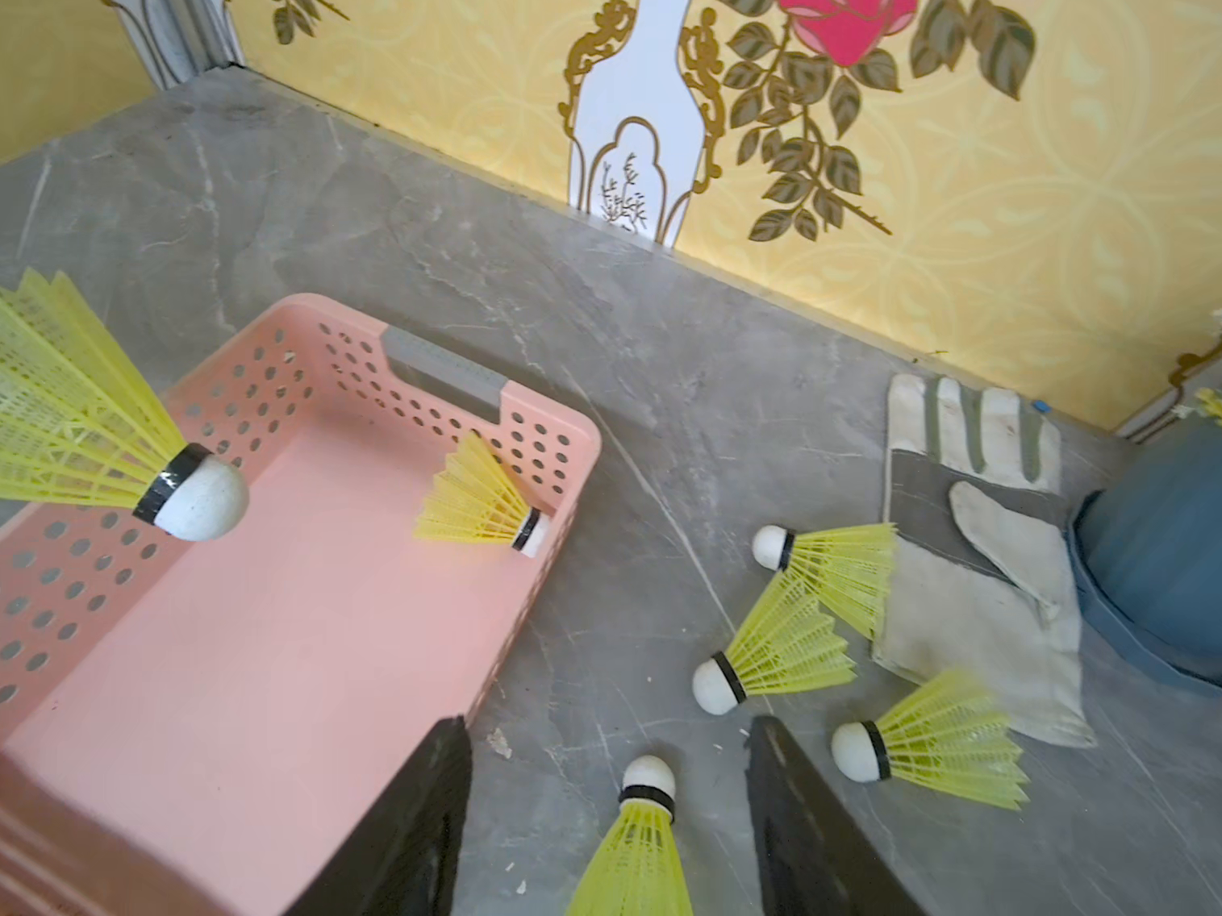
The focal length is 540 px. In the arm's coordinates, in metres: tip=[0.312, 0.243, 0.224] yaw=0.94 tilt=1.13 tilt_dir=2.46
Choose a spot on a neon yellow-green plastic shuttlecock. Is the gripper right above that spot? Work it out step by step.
Neon yellow-green plastic shuttlecock: at (787, 655)
Going straight down, the gripper lands at: (552, 839)
Gap right in the picture ≈ 0.117 m
Gap up in the picture ≈ 0.074 m
Picture right, in the arm's axes = (cos(yaw), sin(yaw)) = (cos(0.94), sin(0.94)) = (0.590, 0.808)
Picture up, in the arm's axes = (-sin(yaw), cos(yaw)) = (-0.808, 0.590)
Move = gap right · picture right + gap up · picture up = 0.117 · (0.590, 0.808) + 0.074 · (-0.808, 0.590) = (0.009, 0.138) m
Target = tip + move = (0.312, 0.243) + (0.009, 0.138) = (0.321, 0.381) m
Length of the move = √(0.009² + 0.138²) = 0.138 m
Lined up (within 0.02 m)? 0.138 ≥ 0.02, so no
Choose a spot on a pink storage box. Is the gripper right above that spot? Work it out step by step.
Pink storage box: at (142, 709)
Going straight down, the gripper lands at: (552, 839)
Gap right in the picture ≈ -0.210 m
Gap up in the picture ≈ 0.046 m
Picture right, in the arm's axes = (cos(yaw), sin(yaw)) = (cos(0.94), sin(0.94)) = (0.590, 0.808)
Picture up, in the arm's axes = (-sin(yaw), cos(yaw)) = (-0.808, 0.590)
Move = gap right · picture right + gap up · picture up = -0.210 · (0.590, 0.808) + 0.046 · (-0.808, 0.590) = (-0.161, -0.143) m
Target = tip + move = (0.312, 0.243) + (-0.161, -0.143) = (0.151, 0.100) m
Length of the move = √((-0.161)² + (-0.143)²) = 0.215 m
Lined up (within 0.02 m)? 0.215 ≥ 0.02, so no
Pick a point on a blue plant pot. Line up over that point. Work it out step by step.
Blue plant pot: at (1218, 571)
Going straight down, the gripper lands at: (552, 839)
Gap right in the picture ≈ 0.356 m
Gap up in the picture ≈ 0.115 m
Picture right, in the arm's axes = (cos(yaw), sin(yaw)) = (cos(0.94), sin(0.94)) = (0.590, 0.808)
Picture up, in the arm's axes = (-sin(yaw), cos(yaw)) = (-0.808, 0.590)
Move = gap right · picture right + gap up · picture up = 0.356 · (0.590, 0.808) + 0.115 · (-0.808, 0.590) = (0.117, 0.355) m
Target = tip + move = (0.312, 0.243) + (0.117, 0.355) = (0.429, 0.598) m
Length of the move = √(0.117² + 0.355²) = 0.374 m
Lined up already (within 0.02 m)? 0.374 ≥ 0.02, so no
